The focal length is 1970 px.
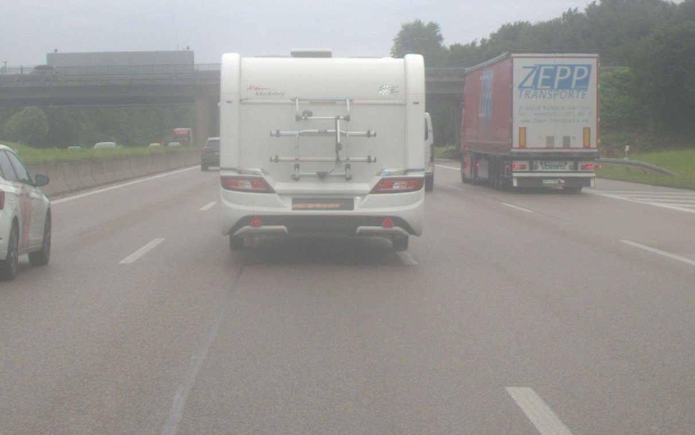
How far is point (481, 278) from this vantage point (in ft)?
71.4

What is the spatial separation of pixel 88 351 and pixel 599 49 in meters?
41.8

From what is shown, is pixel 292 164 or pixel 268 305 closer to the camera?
pixel 268 305

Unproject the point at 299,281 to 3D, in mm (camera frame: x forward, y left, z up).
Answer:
(21443, 517, -685)

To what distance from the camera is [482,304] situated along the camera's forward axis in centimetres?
1844

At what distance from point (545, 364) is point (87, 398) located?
3.56m

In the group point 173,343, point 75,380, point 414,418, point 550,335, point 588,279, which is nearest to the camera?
point 414,418

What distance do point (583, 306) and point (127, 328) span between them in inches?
184

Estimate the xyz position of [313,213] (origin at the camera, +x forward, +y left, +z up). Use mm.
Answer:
(22058, 384, 42)

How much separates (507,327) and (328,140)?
6441 millimetres

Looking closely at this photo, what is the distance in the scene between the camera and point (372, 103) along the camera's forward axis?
2212 cm

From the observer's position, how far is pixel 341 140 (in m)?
22.2

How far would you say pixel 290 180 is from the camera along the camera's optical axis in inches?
872

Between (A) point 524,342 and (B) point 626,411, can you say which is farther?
(A) point 524,342

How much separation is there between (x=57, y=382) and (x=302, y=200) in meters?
9.92

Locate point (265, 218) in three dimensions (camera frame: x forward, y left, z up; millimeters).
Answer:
(22033, 918, -13)

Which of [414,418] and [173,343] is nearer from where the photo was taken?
[414,418]

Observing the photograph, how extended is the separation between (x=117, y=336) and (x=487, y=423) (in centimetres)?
513

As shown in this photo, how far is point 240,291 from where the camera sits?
19.7 meters

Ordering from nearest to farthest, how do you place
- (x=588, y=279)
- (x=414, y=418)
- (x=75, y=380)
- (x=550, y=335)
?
(x=414, y=418), (x=75, y=380), (x=550, y=335), (x=588, y=279)

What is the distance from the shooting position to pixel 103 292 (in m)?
19.3

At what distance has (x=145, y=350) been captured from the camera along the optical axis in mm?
14277

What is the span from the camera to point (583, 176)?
54.8 meters
